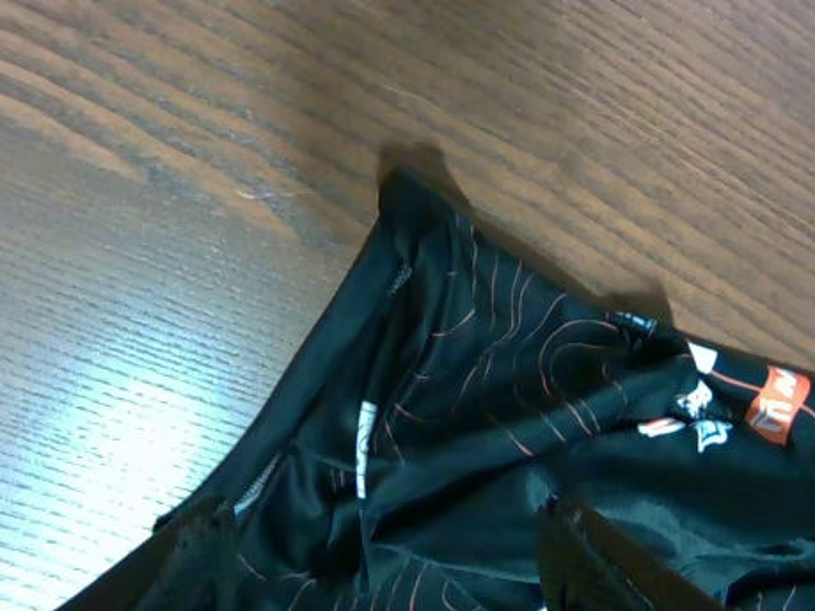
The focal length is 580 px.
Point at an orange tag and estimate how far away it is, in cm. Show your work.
Position in the image: (780, 400)
Endpoints: (764, 434), (791, 372)
Size in the image = √((791 - 764)² + (434 - 372)²) = 68 px
Actual size ≈ 3.4 cm
Distance = focal length × actual size / size in the image = 580 × 3.4 / 68 = 29.0 cm
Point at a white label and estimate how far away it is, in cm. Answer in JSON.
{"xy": [366, 425], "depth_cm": 23.0}
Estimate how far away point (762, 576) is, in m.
0.29
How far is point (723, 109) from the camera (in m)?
0.26
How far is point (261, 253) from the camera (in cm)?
22.7
